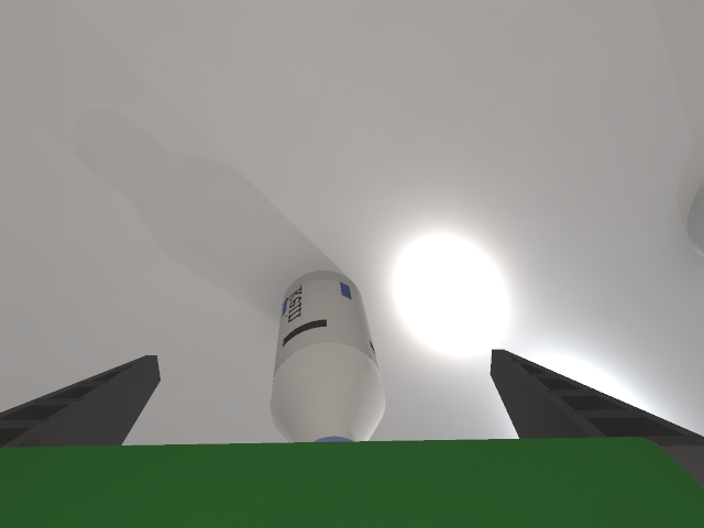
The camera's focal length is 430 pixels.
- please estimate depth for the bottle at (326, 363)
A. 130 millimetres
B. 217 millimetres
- B
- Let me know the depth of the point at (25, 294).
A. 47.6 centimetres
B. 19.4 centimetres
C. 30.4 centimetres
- C
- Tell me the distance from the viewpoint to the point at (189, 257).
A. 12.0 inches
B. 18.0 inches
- A
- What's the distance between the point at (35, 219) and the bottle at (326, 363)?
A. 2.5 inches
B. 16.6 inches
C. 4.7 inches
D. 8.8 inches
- D
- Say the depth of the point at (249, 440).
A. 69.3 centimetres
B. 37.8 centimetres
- B
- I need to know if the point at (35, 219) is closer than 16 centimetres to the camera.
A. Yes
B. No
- B
